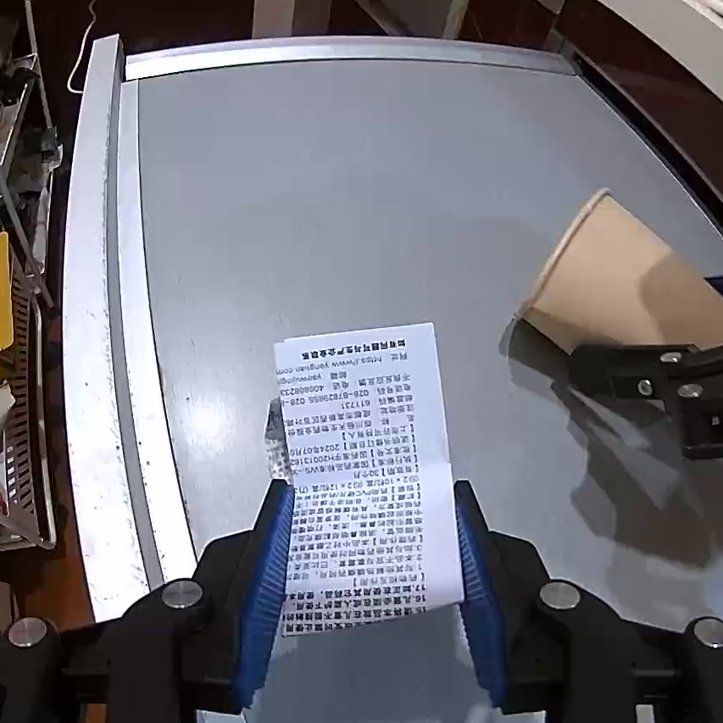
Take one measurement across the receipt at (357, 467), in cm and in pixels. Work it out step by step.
Actual span: about 6.5 cm
Endpoints: (345, 332), (372, 620)
Apparent span = sqrt((372 - 345)^2 + (620 - 332)^2) = 289 px
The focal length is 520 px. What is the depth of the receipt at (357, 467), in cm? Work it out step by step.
Depth = focal length * actual span / apparent span = 520 * 6.5 / 289 = 11.7 cm
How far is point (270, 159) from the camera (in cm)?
23.9
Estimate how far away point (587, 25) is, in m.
0.328
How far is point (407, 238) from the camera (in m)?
0.226
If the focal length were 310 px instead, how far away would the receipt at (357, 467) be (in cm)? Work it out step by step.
Depth = focal length * actual span / apparent span = 310 * 6.5 / 289 = 7.0 cm
